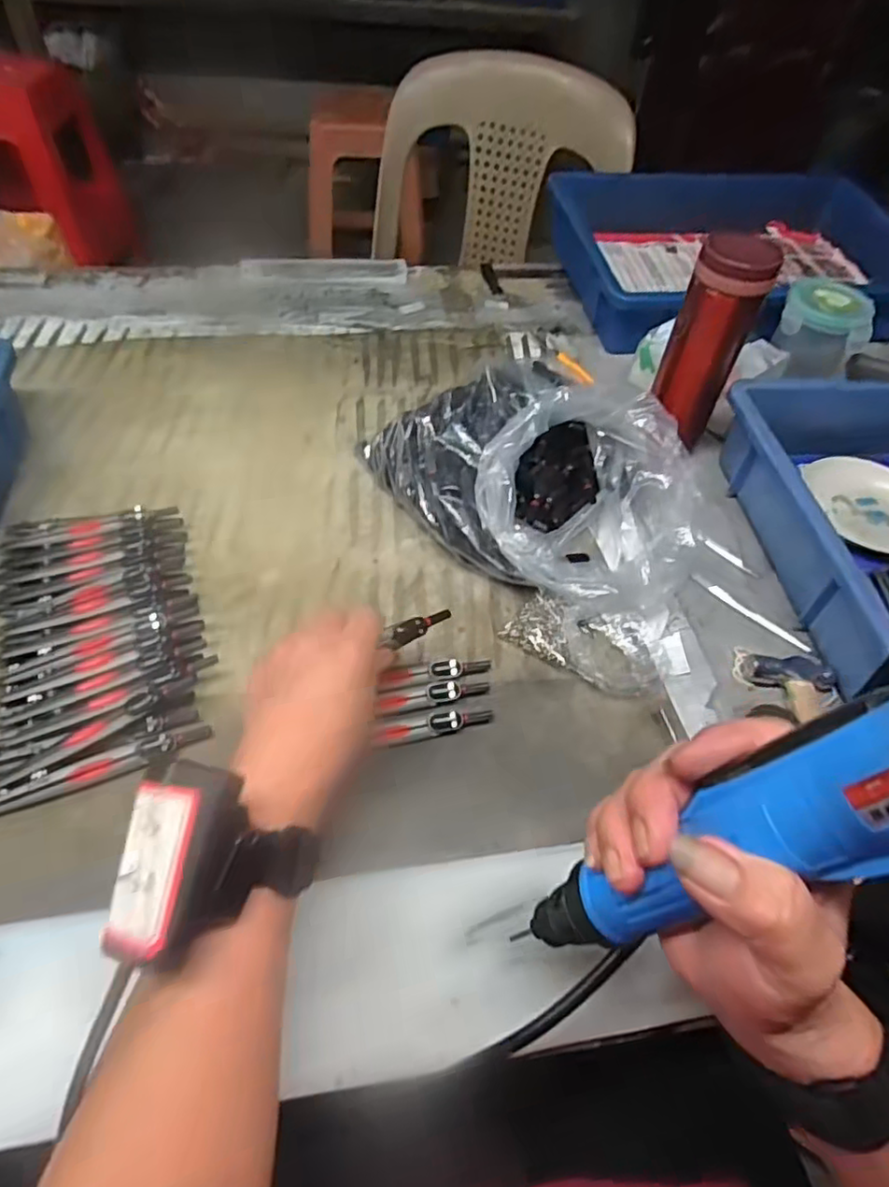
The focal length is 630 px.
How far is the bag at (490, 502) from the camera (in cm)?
52.0
